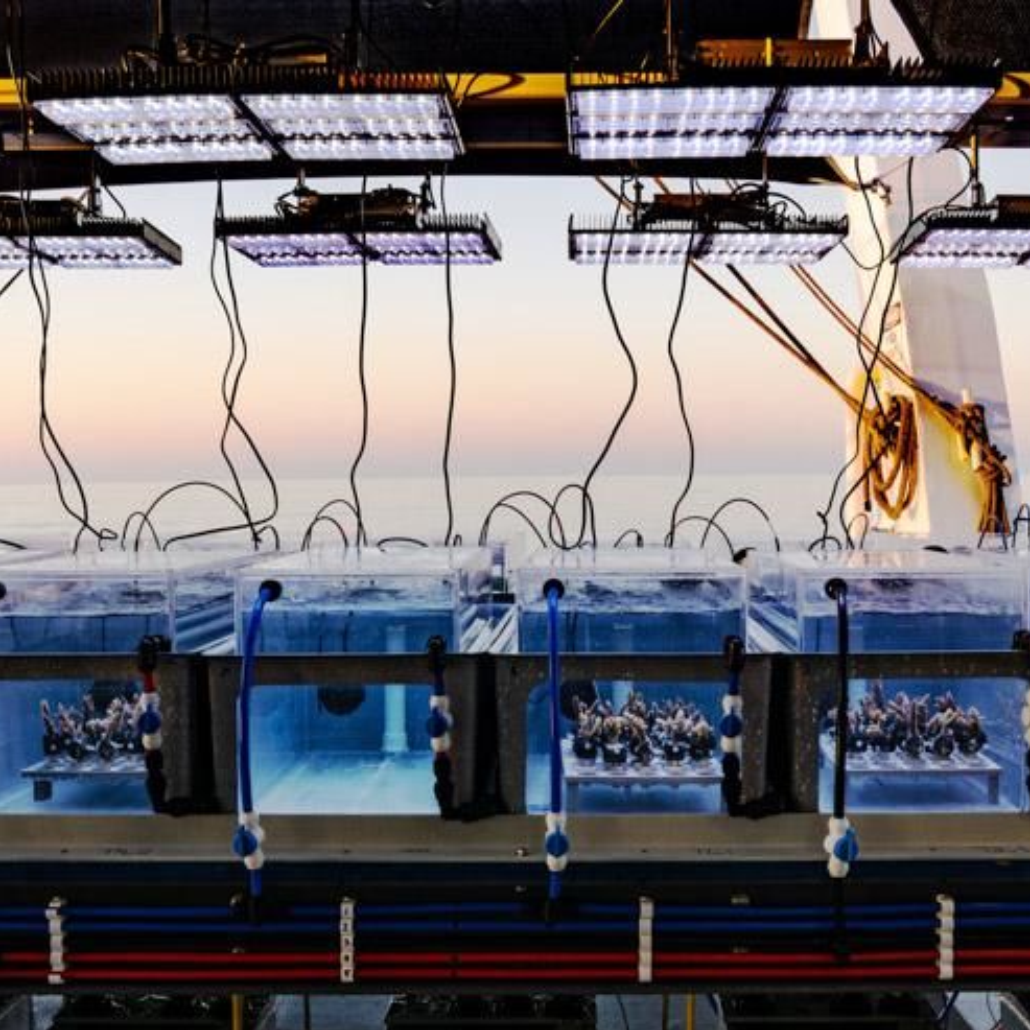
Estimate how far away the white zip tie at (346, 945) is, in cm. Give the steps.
Endpoints: (347, 895), (346, 984)
Physical span ≈ 15.6 cm
Apparent span = sqrt((347 - 346)^2 + (984 - 895)^2) = 89 px
Focal length ≈ 990 px
Depth = focal length * physical span / apparent span = 990 * 15.6 / 89 = 173.5 cm
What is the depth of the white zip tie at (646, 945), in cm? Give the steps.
Endpoints: (646, 896), (644, 983)
Physical span ≈ 15.2 cm
Apparent span = sqrt((646 - 644)^2 + (983 - 896)^2) = 87 px
Depth = focal length * physical span / apparent span = 990 * 15.2 / 87 = 173.0 cm
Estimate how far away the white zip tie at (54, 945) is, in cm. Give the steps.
Endpoints: (54, 896), (57, 984)
Physical span ≈ 15.4 cm
Apparent span = sqrt((57 - 54)^2 + (984 - 896)^2) = 88 px
Depth = focal length * physical span / apparent span = 990 * 15.4 / 88 = 173.2 cm
